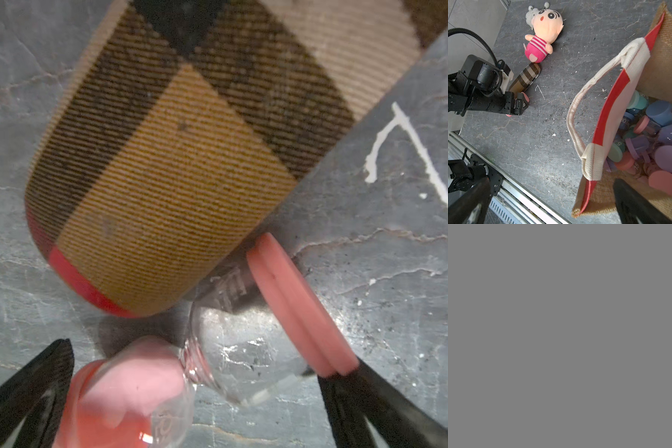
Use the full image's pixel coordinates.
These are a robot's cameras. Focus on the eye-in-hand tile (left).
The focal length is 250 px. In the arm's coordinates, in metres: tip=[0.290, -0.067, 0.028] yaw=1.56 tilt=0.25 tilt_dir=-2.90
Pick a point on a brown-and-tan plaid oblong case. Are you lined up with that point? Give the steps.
Brown-and-tan plaid oblong case: at (174, 166)
Where the gripper would land: (197, 327)
Error right in the image ≈ -0.003 m
Error up in the image ≈ 0.068 m
Image right, in the arm's axes = (cos(yaw), sin(yaw)) = (cos(1.56), sin(1.56)) = (0.011, 1.000)
Image up, in the arm's axes = (-sin(yaw), cos(yaw)) = (-1.000, 0.011)
Move = error right · image right + error up · image up = -0.003 · (0.011, 1.000) + 0.068 · (-1.000, 0.011) = (-0.068, -0.002) m
Goal = tip + move = (0.290, -0.067) + (-0.068, -0.002) = (0.222, -0.069) m
Distance to move = √((-0.068)² + (-0.002)²) = 0.068 m
Lined up (within 0.02 m)? 0.068 ≥ 0.02, so no
